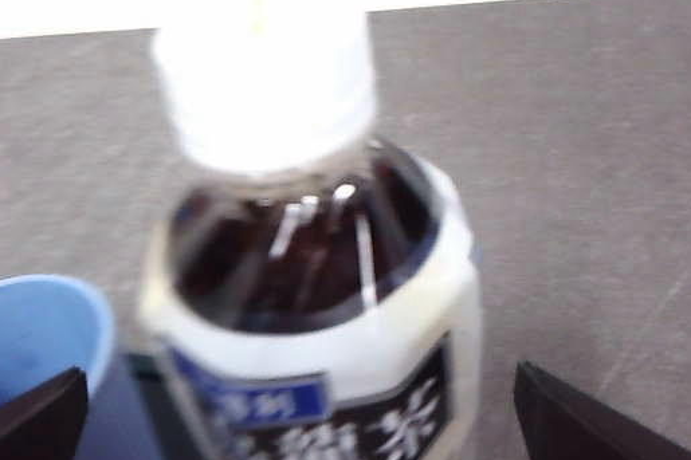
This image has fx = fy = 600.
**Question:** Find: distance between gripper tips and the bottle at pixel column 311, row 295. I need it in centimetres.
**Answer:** roughly 3.8 cm

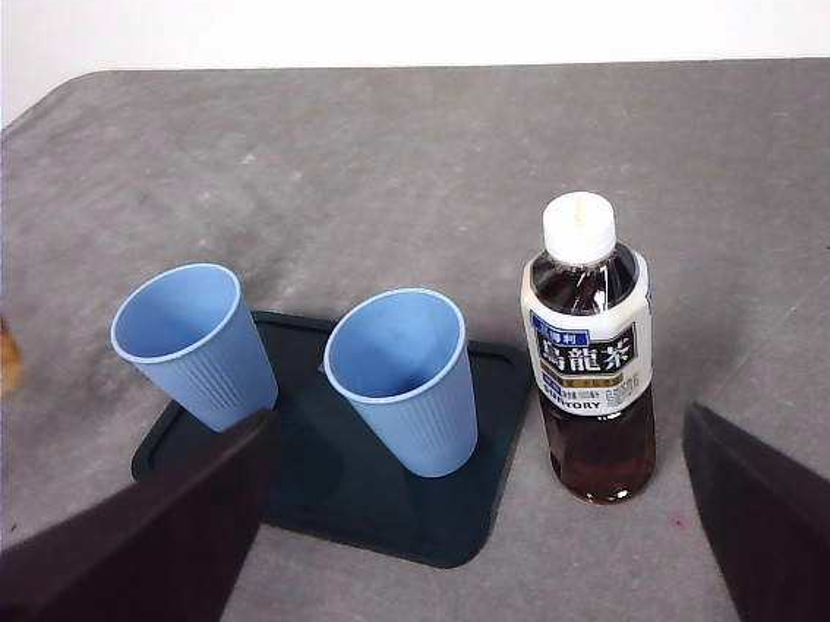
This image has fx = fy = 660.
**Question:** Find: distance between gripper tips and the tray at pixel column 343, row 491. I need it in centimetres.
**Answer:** roughly 34.0 cm

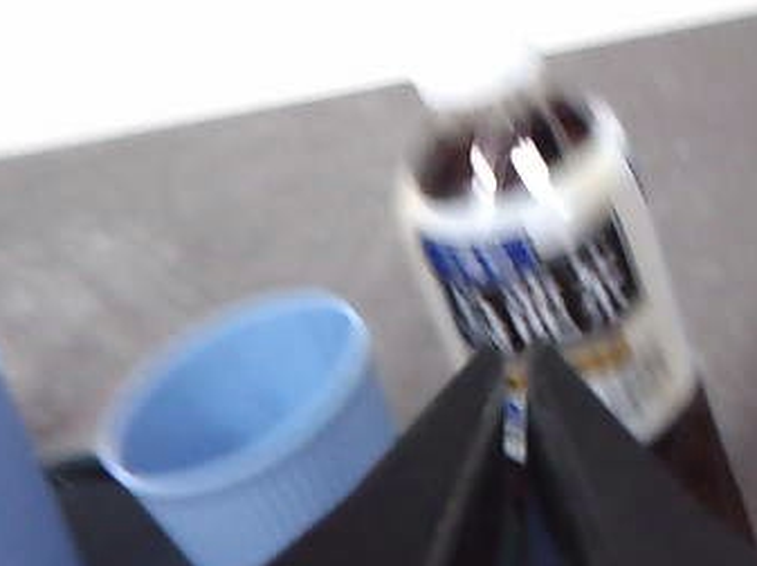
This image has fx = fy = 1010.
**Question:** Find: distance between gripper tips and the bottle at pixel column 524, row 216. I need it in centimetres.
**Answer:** roughly 10.7 cm

